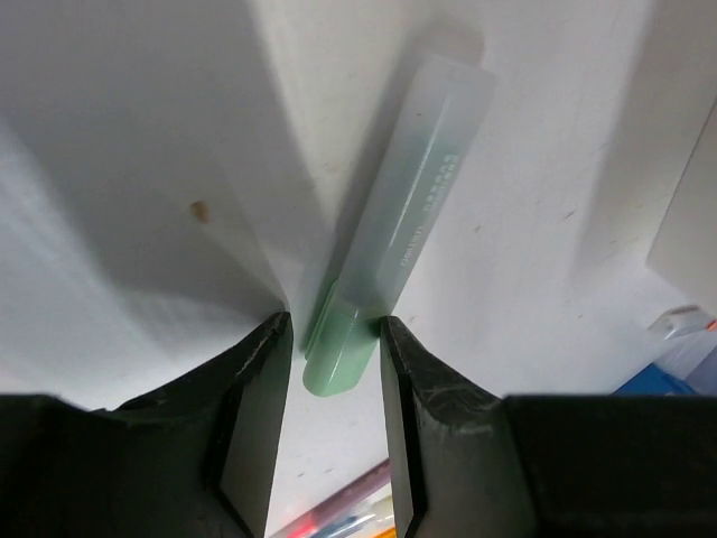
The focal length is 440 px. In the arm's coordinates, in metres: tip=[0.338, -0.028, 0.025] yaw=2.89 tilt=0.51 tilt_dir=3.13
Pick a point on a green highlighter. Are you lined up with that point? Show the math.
Green highlighter: at (409, 213)
Spot straight below the gripper: (334, 322)
Error right in the picture: about 0.022 m
Error up in the picture: about 0.042 m
Picture right, in the arm's axes = (cos(yaw), sin(yaw)) = (cos(2.89), sin(2.89)) = (-0.969, 0.249)
Picture up, in the arm's axes = (-sin(yaw), cos(yaw)) = (-0.249, -0.969)
Move = error right * picture right + error up * picture up = 0.022 * (-0.969, 0.249) + 0.042 * (-0.249, -0.969) = (-0.032, -0.035) m
Goal = tip + move = (0.338, -0.028) + (-0.032, -0.035) = (0.306, -0.063) m
Distance to move = sqrt((-0.032)^2 + (-0.035)^2) = 0.047 m
Lined up (within 0.02 m)? 0.047 >= 0.02, so no
